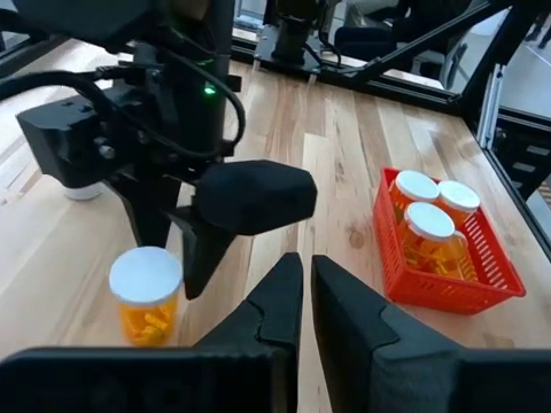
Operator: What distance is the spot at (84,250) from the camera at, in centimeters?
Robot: around 31.9 cm
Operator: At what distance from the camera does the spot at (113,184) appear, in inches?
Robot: around 9.6 in
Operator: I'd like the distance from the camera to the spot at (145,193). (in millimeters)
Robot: around 260 mm
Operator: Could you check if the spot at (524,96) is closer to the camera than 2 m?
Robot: no
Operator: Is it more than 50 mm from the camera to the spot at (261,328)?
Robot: yes
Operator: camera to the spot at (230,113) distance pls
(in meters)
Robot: around 0.548 m
